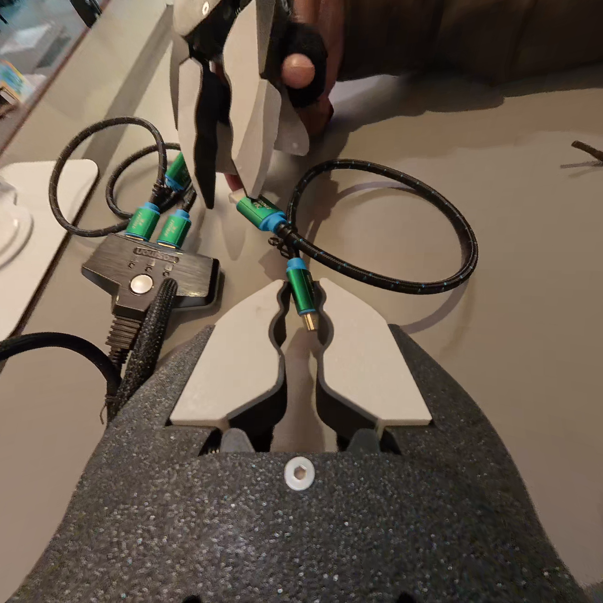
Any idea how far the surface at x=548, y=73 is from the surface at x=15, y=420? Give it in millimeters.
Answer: About 526mm.
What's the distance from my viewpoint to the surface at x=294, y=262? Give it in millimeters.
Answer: About 141mm.
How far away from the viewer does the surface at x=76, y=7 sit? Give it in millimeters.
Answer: About 455mm.
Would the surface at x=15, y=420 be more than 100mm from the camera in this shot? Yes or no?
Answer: Yes.
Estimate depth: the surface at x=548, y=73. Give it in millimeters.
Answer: About 219mm.
